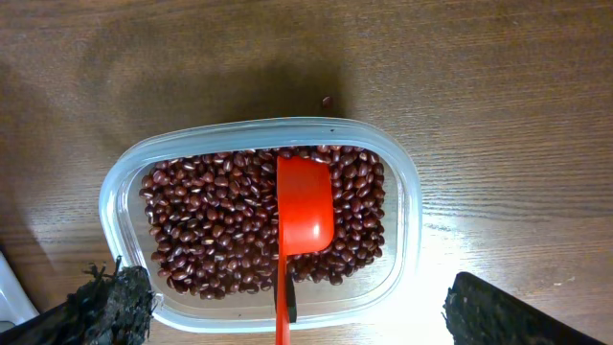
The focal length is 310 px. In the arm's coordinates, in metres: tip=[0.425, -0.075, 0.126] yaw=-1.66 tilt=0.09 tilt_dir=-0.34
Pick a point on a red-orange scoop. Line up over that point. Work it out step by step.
Red-orange scoop: at (303, 175)
Where the gripper would land: (301, 195)
Offset right in the image ≈ 0.001 m
Offset up in the image ≈ 0.008 m
Image right, in the arm's axes = (cos(yaw), sin(yaw)) = (cos(-1.66), sin(-1.66)) = (-0.089, -0.996)
Image up, in the arm's axes = (-sin(yaw), cos(yaw)) = (0.996, -0.089)
Move = offset right × image right + offset up × image up = 0.001 × (-0.089, -0.996) + 0.008 × (0.996, -0.089) = (0.008, -0.002) m
New position = tip + move = (0.425, -0.075) + (0.008, -0.002) = (0.433, -0.077) m
Length of the move = √(0.008² + (-0.002)²) = 0.008 m
Already lined up (within 0.02 m)? 0.008 < 0.02, so yes
